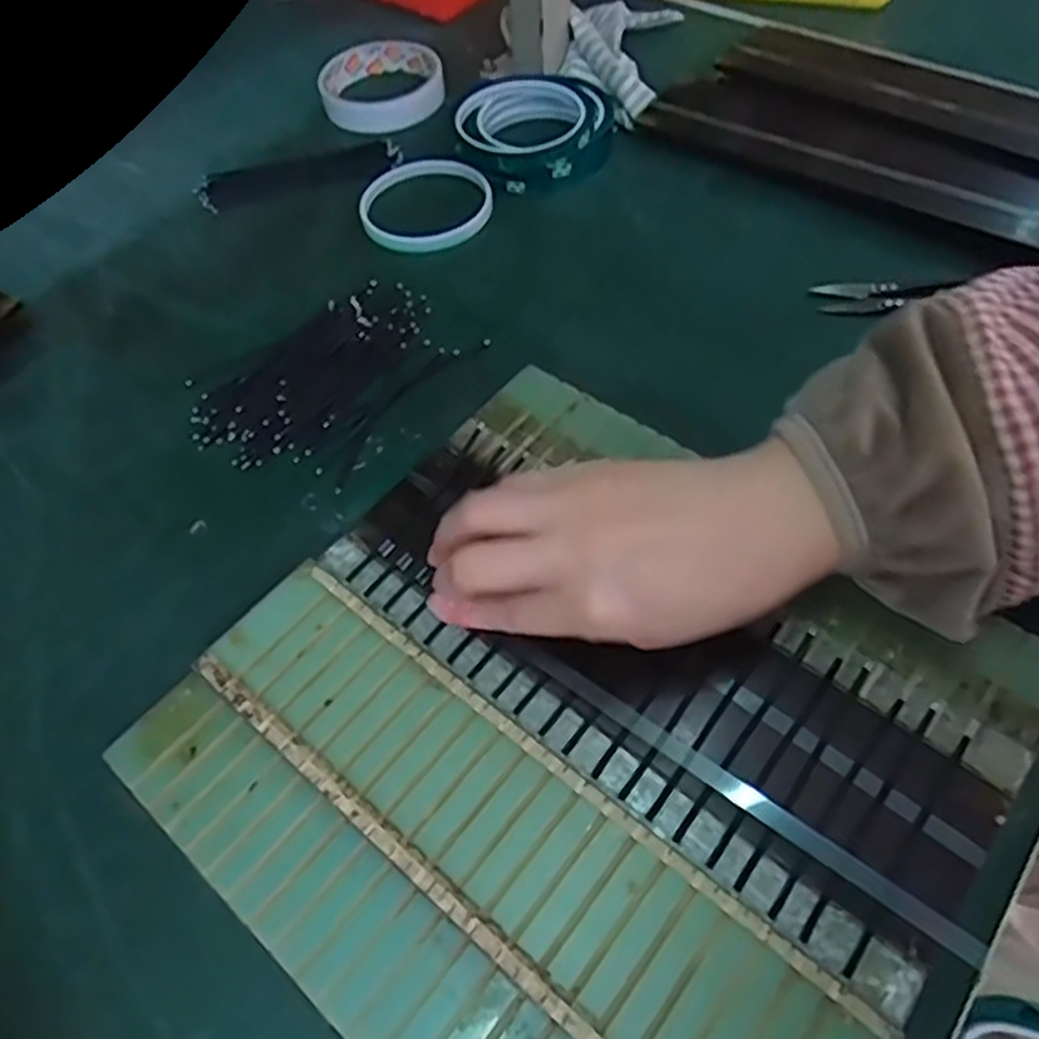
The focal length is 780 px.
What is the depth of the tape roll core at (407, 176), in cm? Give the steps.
Edge pixels: (358, 206), (493, 206)
Actual span ≈ 8.4 cm
Span in pixels = 493 - 358 = 135 px
Depth = focal length · actual span / span in pixels = 780 · 8.4 / 135 = 48.5 cm
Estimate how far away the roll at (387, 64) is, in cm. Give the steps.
Edge pixels: (317, 85), (444, 85)
Actual span ≈ 9.2 cm
Span in pixels = 444 - 317 = 127 px
Depth = focal length · actual span / span in pixels = 780 · 9.2 / 127 = 56.5 cm
